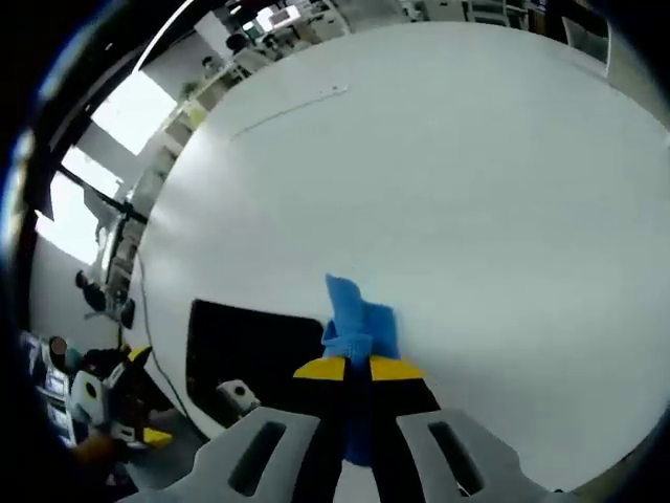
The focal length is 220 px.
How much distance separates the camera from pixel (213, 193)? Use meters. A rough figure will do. 0.34 meters
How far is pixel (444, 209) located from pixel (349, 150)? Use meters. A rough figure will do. 0.14 meters
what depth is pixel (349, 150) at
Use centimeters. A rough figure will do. 24 centimeters
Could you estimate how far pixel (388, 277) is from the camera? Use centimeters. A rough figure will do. 18 centimeters
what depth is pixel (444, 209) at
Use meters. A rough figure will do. 0.18 meters
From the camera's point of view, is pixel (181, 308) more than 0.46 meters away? no
